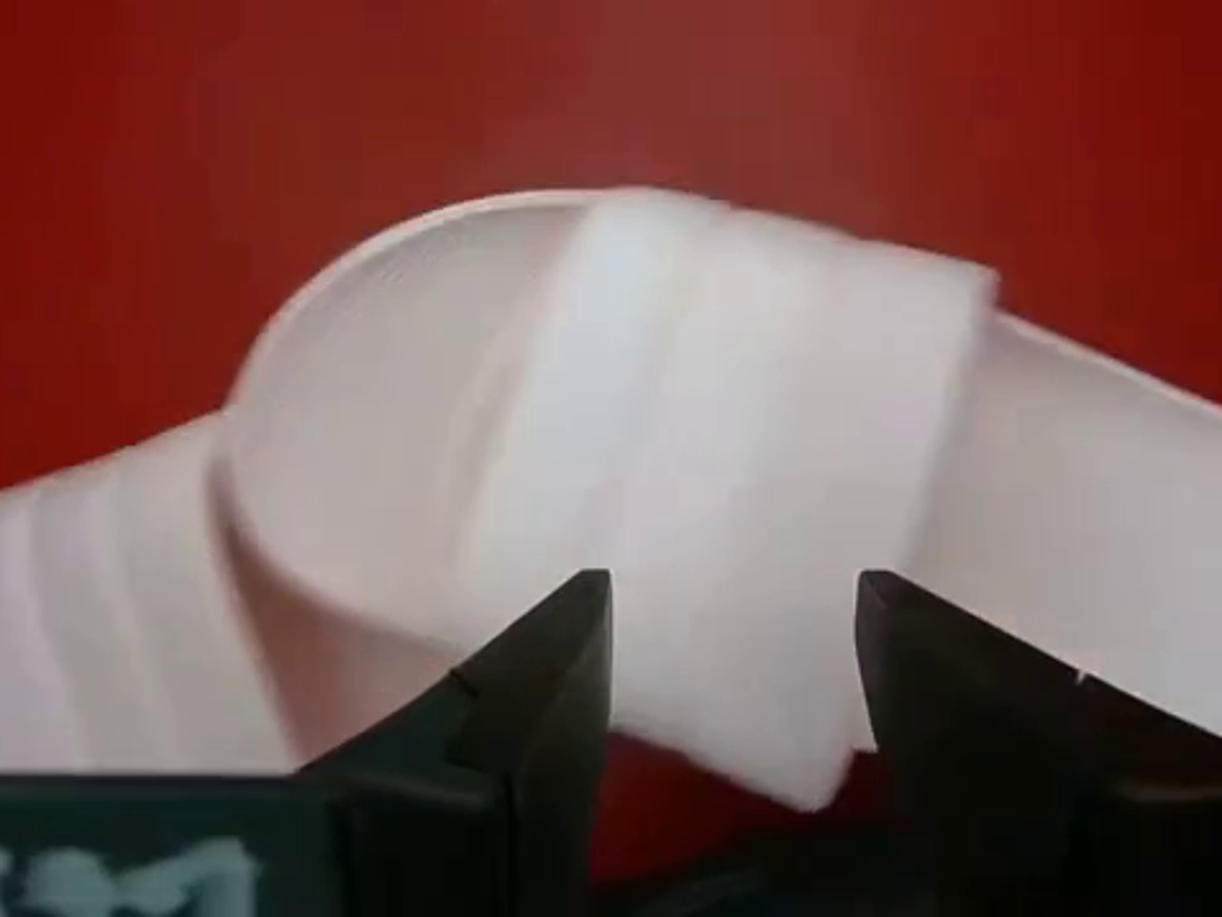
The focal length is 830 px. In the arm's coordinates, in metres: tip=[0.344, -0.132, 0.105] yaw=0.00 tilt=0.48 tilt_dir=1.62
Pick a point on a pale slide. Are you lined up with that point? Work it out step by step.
Pale slide: pixel (675, 511)
Where the gripper would land: (721, 594)
Offset right in the image ≈ -0.007 m
Offset up in the image ≈ 0.013 m
Image right, in the arm's axes = (cos(yaw), sin(yaw)) = (cos(0.00), sin(0.00)) = (1.000, 0.000)
Image up, in the arm's axes = (-sin(yaw), cos(yaw)) = (0.000, 1.000)
Move = offset right × image right + offset up × image up = -0.007 × (1.000, 0.000) + 0.013 × (0.000, 1.000) = (-0.007, 0.013) m
Goal = tip + move = (0.344, -0.132) + (-0.007, 0.013) = (0.337, -0.119) m
Length of the move = √((-0.007)² + 0.013²) = 0.015 m
Lined up (within 0.02 m)? 0.015 < 0.02, so yes
